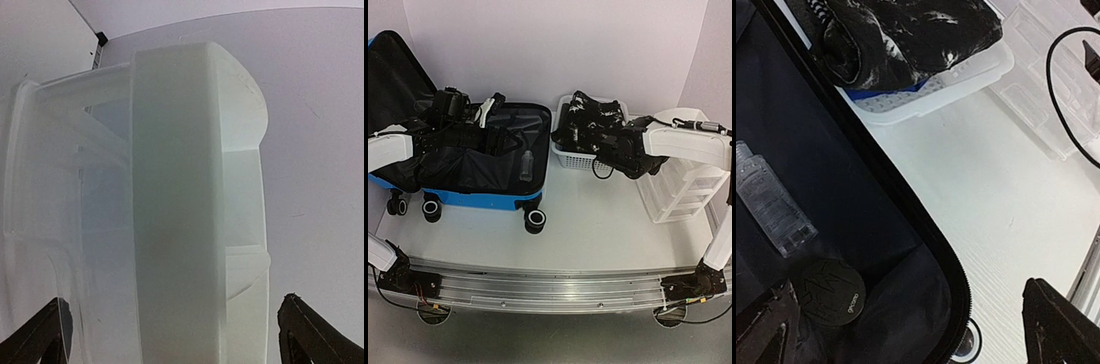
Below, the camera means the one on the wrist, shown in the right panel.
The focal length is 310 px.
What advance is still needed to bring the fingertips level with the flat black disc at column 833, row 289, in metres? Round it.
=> About 0.11 m
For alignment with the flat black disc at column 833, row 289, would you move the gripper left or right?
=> Left
